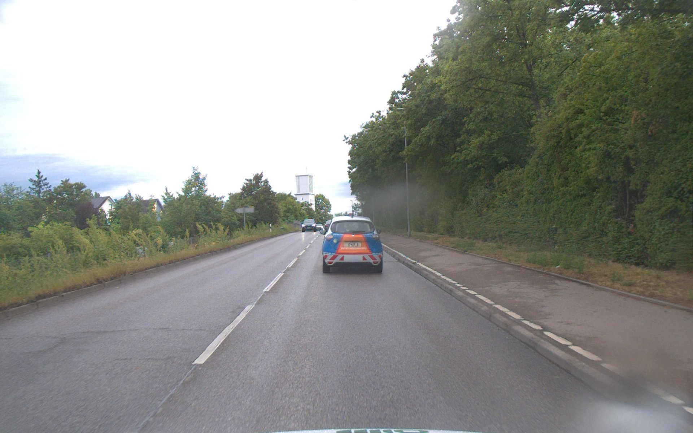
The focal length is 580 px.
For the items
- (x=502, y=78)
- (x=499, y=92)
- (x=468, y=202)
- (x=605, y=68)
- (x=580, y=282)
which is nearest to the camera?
(x=580, y=282)

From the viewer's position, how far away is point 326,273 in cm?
1586

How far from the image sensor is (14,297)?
9876 mm

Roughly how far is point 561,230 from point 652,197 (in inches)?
196

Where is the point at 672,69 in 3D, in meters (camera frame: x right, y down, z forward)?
(6.30, -2.69, 11.47)

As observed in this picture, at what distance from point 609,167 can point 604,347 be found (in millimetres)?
8839

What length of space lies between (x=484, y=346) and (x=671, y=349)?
1.97 m

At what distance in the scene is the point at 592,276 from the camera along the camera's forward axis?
11.7 m

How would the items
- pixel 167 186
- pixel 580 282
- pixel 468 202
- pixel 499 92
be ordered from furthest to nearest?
pixel 167 186, pixel 468 202, pixel 499 92, pixel 580 282

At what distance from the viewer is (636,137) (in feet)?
42.6

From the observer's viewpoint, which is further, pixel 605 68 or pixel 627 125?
pixel 605 68

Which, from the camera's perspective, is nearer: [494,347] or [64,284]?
[494,347]

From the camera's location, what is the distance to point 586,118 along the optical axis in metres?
14.4

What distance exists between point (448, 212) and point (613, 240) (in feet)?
59.6

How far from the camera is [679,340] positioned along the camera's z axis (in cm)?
635

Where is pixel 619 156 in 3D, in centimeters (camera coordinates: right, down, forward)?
(629, -127, 1372)

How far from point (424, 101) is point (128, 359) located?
85.8 ft

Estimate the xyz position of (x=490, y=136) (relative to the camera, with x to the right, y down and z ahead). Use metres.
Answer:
(6.15, -3.23, 25.85)

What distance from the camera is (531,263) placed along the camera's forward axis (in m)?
14.7

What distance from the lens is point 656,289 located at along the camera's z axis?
9488 mm

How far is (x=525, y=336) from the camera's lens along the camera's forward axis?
7268 millimetres

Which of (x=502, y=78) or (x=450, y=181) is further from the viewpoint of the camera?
(x=450, y=181)

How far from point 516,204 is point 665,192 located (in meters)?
9.89
